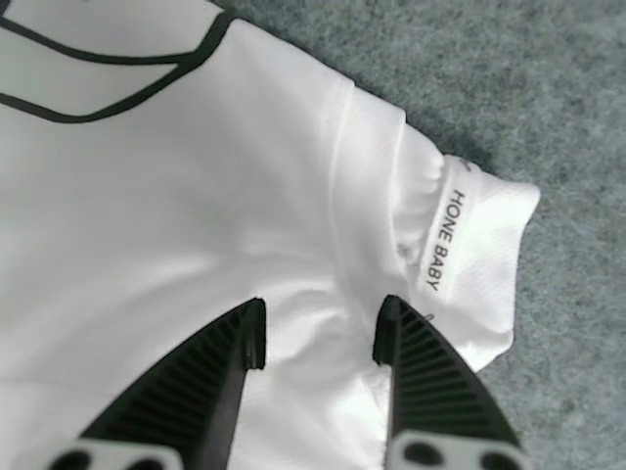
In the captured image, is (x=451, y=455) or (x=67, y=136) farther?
(x=67, y=136)

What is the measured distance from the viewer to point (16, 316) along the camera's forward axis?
15.0 centimetres

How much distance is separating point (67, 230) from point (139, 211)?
2.6 centimetres

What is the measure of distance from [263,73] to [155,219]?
5.9 centimetres

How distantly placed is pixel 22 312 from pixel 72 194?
4.4cm

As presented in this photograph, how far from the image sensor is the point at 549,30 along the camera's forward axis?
0.137m

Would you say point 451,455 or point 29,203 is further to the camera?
point 29,203

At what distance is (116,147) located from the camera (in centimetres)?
14.5

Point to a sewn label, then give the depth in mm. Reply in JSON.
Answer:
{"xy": [442, 241], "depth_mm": 136}

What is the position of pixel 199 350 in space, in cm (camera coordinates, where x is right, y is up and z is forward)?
(-2.5, -2.7, 10.1)

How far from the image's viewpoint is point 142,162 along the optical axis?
0.479 feet

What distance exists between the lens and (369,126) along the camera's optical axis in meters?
0.137

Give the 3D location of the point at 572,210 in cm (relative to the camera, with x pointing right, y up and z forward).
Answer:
(8.7, 0.6, 14.6)

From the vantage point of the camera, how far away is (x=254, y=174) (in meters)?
0.145

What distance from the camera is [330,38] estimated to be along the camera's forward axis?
13.8cm

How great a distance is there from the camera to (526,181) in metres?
0.145

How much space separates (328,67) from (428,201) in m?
0.052
